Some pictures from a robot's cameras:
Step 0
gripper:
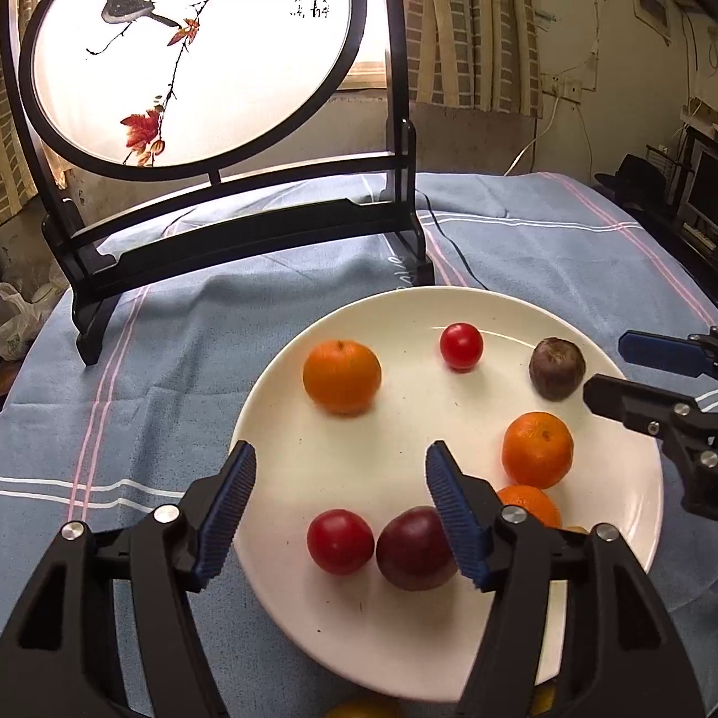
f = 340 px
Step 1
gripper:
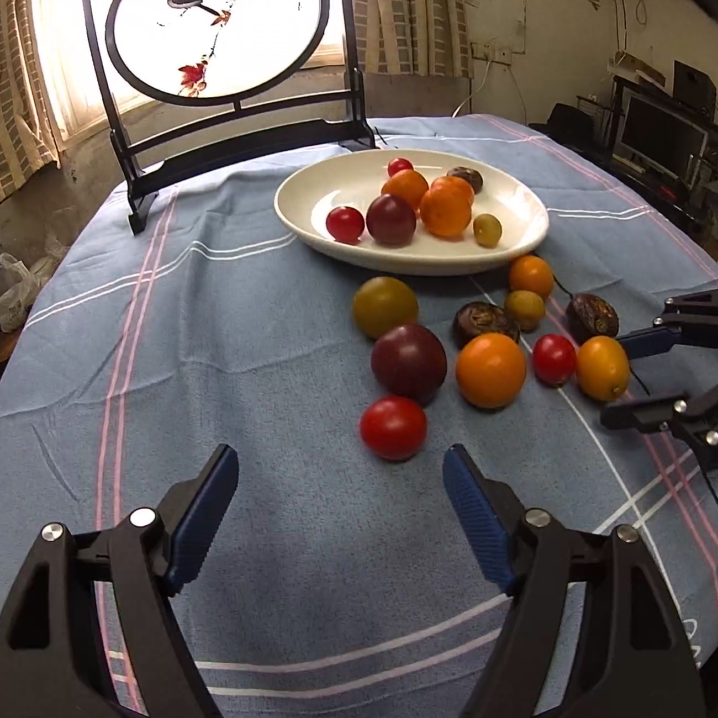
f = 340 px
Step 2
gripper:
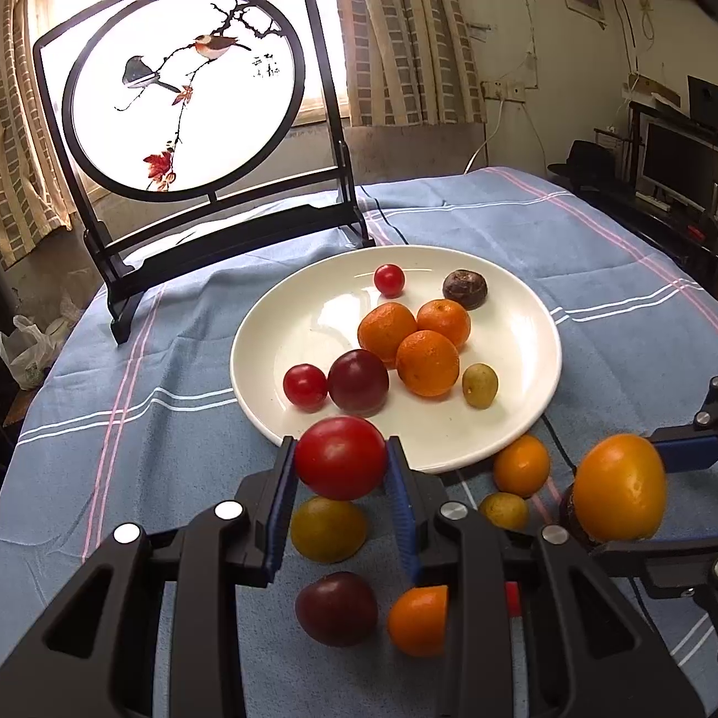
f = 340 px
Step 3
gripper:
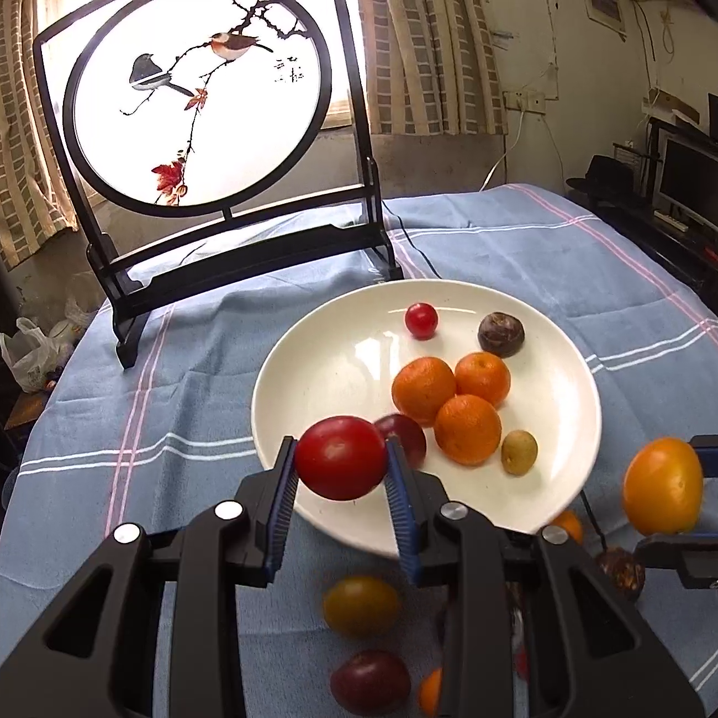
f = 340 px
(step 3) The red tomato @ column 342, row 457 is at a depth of 10.2 cm.
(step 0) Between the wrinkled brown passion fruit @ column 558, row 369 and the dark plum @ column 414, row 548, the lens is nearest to the dark plum.
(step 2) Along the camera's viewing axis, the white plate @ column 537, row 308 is 24.2 cm out.
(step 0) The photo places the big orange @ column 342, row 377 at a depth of 18.7 cm.
